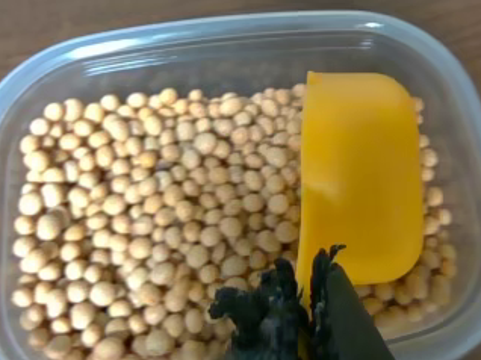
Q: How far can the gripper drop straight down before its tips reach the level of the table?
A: 4.4 inches
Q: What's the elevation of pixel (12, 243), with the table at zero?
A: 2.5 inches
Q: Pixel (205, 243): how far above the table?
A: 2.3 inches
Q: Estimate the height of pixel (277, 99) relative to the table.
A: 1.9 inches
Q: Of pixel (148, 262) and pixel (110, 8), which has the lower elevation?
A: pixel (110, 8)
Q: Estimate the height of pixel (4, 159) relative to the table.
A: 2.7 inches
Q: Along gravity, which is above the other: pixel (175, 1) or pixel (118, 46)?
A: pixel (118, 46)
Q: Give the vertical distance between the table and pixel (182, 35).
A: 2.9 inches
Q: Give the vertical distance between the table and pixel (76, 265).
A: 2.4 inches
